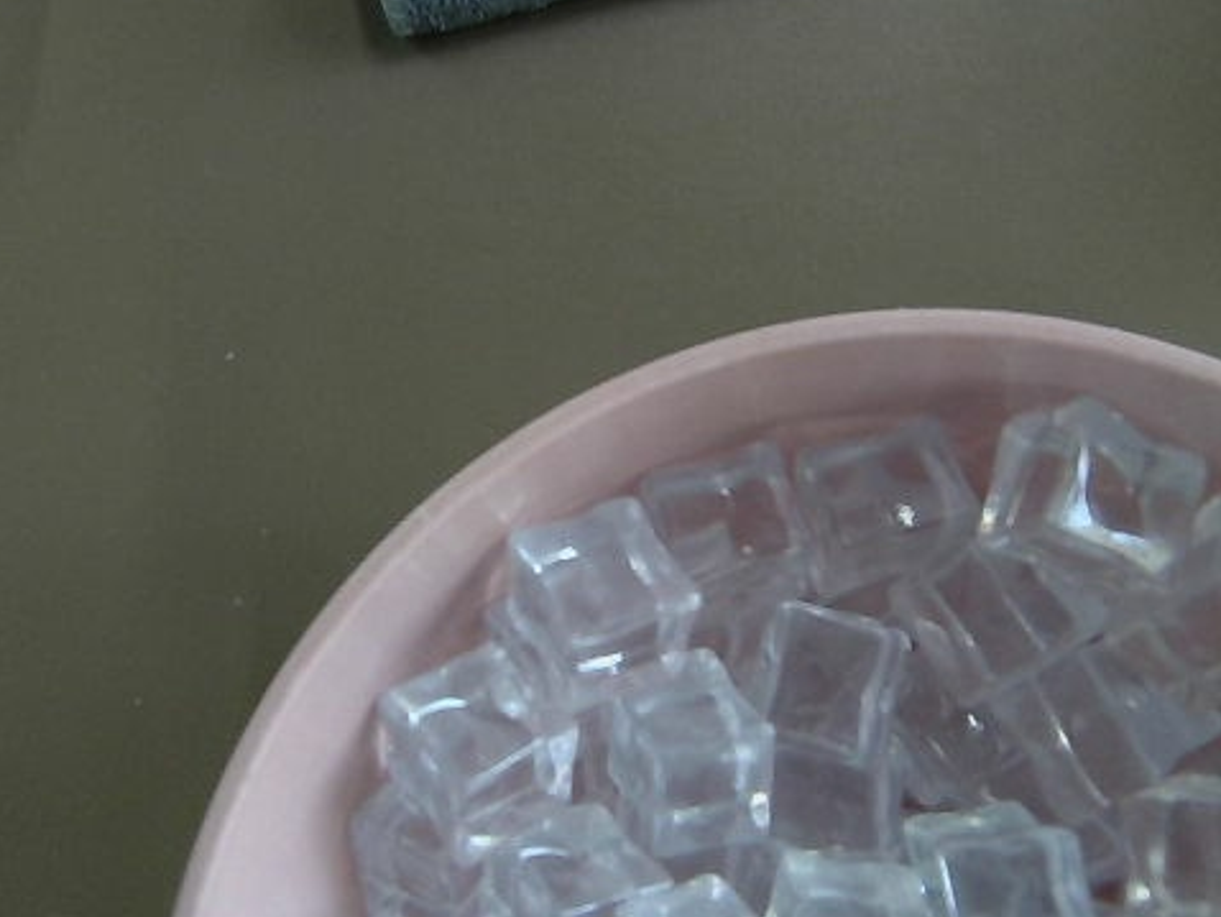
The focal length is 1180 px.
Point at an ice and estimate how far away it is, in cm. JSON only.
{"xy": [478, 744], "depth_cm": 17.8}
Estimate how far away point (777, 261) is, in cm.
26.1
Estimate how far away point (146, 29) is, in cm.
27.6
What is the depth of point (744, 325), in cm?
25.9
